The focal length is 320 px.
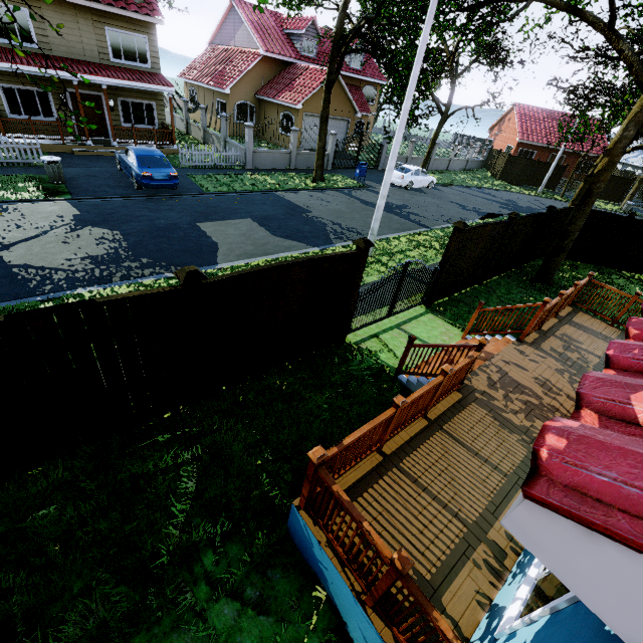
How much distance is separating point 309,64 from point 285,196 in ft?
65.6

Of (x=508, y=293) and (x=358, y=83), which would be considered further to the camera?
(x=358, y=83)

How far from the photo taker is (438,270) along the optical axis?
904cm

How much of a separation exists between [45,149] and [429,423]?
2147 centimetres

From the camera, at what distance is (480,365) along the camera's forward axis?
6.58 m

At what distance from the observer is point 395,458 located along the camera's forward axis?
4496mm

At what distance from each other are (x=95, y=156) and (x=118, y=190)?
519cm

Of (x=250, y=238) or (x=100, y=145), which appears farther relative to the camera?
(x=100, y=145)

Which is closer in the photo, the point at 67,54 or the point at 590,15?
the point at 590,15

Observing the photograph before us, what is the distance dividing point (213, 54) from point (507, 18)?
2975cm

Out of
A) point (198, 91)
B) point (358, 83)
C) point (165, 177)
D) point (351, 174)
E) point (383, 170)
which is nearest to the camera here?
point (165, 177)

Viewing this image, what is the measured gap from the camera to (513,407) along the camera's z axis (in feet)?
18.7

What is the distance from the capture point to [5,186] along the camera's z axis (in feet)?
39.7

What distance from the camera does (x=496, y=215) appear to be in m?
21.6

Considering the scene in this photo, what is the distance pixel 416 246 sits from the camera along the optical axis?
13984mm

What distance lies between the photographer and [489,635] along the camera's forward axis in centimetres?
274

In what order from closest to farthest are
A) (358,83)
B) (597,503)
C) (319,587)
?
(597,503)
(319,587)
(358,83)

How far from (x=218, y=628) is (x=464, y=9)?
1715cm

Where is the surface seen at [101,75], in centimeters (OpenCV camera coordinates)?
(-1081, -1209, 1583)

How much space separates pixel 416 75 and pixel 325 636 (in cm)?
1205

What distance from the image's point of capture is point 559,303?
7984 mm

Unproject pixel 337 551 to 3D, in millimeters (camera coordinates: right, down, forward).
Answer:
(169, 2485, 3480)

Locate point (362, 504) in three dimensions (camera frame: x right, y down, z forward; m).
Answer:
(0.50, 2.23, 3.92)
